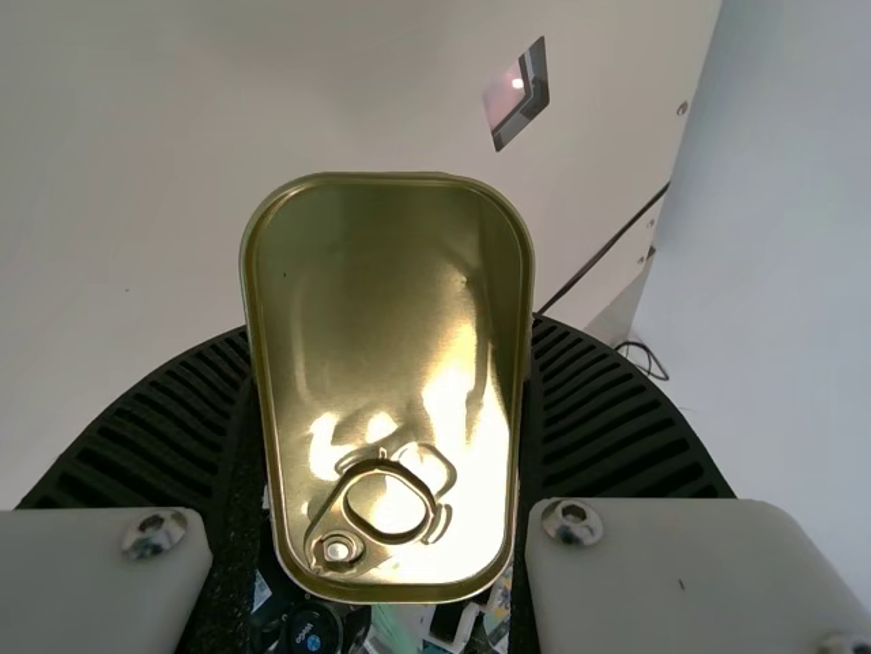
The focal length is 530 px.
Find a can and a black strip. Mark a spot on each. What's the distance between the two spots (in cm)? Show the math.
Can: pixel (388, 282), depth ~ 10.2 cm
Black strip: pixel (606, 248), depth ~ 71.9 cm
Gap across the image ~ 25.6 cm
Depth gap = 71.9 - 10.2 = 61.7 cm
Total distance = sqrt(gap across the image**2 + depth gap**2) = sqrt(25.6**2 + 61.7**2) = 66.8 cm
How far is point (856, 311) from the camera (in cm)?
68.4
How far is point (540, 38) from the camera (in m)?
0.315
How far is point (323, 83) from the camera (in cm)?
23.2
